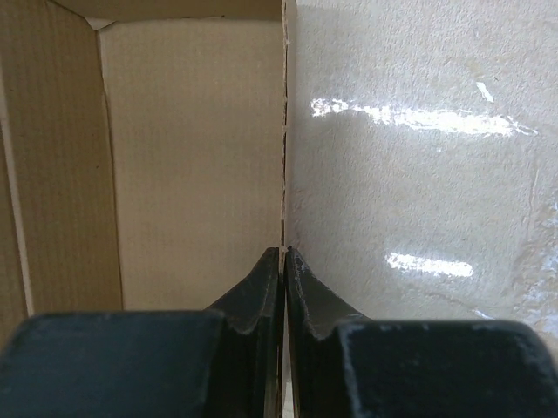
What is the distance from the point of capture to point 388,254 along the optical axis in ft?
0.52

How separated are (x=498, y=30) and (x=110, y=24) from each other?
164 mm

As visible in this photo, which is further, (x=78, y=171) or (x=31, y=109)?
(x=78, y=171)

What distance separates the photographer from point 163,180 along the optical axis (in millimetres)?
164

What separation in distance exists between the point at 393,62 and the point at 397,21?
0.02 metres

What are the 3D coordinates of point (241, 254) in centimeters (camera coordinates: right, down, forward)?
(-2.2, 2.0, 16.7)

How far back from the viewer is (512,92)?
0.14 metres

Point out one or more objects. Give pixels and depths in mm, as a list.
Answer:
- paper box (174, 148): 160 mm

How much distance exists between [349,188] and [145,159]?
0.319ft

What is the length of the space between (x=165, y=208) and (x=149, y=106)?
0.05m

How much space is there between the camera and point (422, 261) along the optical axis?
0.510 ft

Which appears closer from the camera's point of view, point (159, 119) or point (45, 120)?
point (45, 120)

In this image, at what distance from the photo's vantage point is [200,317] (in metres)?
0.03

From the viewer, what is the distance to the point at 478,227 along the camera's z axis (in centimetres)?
14.9

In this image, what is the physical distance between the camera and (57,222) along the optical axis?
0.462 ft

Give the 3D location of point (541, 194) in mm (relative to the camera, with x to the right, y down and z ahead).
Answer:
(108, -8, 142)

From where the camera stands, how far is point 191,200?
164 millimetres
